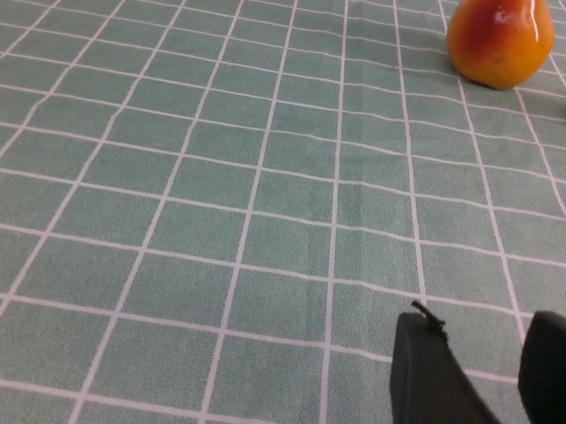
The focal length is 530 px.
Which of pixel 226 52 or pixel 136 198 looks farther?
pixel 226 52

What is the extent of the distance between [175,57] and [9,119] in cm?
13.2

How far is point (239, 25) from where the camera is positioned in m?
0.459

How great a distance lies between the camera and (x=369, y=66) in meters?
0.437

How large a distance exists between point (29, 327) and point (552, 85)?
1.434 ft

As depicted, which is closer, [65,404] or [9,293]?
[65,404]

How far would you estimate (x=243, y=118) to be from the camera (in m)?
0.363

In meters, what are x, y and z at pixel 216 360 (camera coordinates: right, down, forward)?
(-0.029, 0.065, 0.231)

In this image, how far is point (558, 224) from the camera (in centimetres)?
32.9

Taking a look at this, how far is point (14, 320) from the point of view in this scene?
0.231 metres

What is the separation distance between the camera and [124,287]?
0.826ft

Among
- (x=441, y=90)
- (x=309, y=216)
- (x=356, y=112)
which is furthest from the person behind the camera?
(x=441, y=90)

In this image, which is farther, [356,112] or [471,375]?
[356,112]

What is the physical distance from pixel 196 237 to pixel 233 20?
0.255 meters

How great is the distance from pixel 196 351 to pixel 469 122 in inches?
10.77

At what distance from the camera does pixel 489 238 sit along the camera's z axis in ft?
1.022

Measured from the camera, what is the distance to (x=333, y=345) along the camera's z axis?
24.5 cm

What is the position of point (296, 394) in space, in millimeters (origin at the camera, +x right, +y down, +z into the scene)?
(6, 77, 225)

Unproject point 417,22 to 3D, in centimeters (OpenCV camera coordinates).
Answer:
(12.8, -18.1, 51.2)

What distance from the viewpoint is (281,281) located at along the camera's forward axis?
267mm

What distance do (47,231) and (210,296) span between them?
9.1 centimetres

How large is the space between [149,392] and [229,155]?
0.161 metres

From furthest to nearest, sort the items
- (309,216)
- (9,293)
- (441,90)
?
(441,90) → (309,216) → (9,293)
